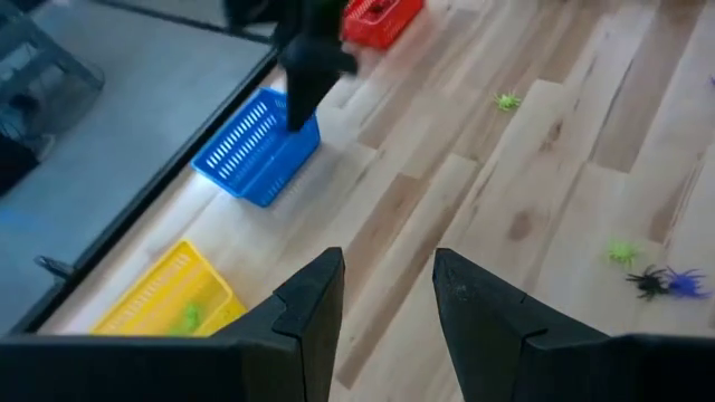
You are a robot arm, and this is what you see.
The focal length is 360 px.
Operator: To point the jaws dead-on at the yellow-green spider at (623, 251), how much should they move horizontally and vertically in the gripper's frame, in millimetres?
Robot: right 229 mm and down 97 mm
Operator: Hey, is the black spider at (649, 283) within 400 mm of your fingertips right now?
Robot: yep
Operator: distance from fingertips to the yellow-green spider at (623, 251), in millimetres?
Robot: roughly 316 mm
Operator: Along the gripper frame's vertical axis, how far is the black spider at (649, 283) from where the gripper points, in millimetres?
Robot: down 114 mm
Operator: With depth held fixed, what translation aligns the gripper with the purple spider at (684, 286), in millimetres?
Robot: right 261 mm and down 112 mm
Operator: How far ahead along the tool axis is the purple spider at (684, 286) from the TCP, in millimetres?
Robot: roughly 162 mm
